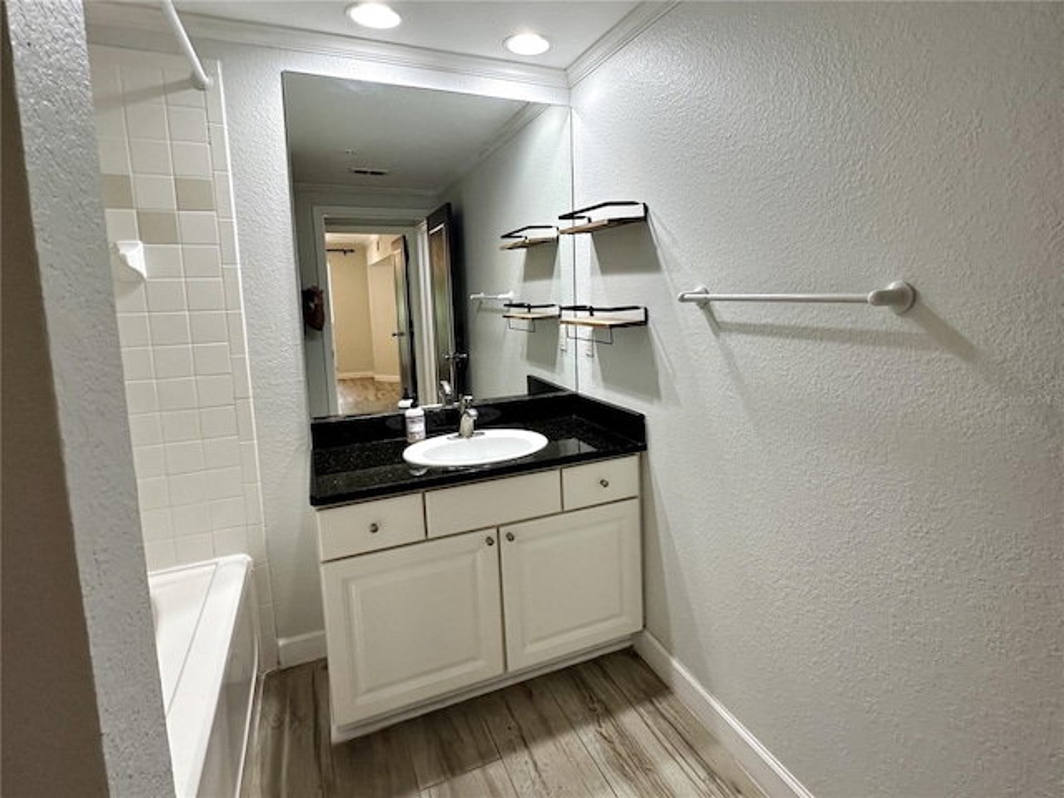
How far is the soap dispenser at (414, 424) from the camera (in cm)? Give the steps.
Edge pixels: (413, 399), (417, 442)
Actual size ≈ 15.4 cm
Size in the image = √((417 − 413)² + (442 − 399)²) = 43 px
Focal length ≈ 590 px
Depth = focal length × actual size / size in the image = 590 × 15.4 / 43 = 211.3 cm
